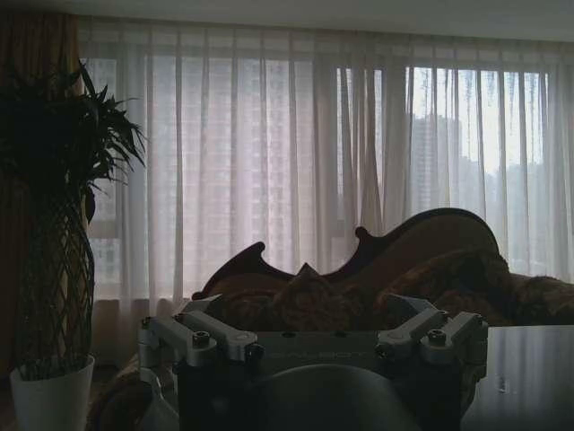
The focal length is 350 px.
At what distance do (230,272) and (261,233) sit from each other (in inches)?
25.51

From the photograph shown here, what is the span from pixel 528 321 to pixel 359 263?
78.3 centimetres

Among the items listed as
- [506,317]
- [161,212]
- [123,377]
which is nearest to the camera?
[123,377]

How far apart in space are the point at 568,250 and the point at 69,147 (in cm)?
332.4

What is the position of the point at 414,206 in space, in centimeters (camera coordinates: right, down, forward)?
(92.2, -8.7, 252.7)

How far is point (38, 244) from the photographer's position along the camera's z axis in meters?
1.540

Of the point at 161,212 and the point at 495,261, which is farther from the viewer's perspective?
the point at 161,212

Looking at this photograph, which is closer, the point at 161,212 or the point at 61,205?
the point at 61,205

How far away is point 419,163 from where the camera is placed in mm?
2542

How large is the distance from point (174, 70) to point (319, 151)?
3.661 feet

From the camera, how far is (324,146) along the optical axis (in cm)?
245.2

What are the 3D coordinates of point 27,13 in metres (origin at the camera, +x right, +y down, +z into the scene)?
(-1.561, -1.235, 2.118)

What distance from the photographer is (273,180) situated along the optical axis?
2416 millimetres

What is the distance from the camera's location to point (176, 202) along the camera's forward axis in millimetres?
2347

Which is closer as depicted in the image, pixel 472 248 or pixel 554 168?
pixel 472 248

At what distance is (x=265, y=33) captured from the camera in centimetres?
241.1

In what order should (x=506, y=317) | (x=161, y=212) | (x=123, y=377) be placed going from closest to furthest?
1. (x=123, y=377)
2. (x=506, y=317)
3. (x=161, y=212)

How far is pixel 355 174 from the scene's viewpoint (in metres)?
2.480

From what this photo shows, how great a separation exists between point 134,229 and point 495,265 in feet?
6.932

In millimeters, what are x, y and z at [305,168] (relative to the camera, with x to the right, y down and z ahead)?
(129, -350, 2438)

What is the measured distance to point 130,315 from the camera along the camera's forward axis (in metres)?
2.322

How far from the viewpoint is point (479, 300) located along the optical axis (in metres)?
1.538

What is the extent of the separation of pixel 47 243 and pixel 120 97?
1149mm
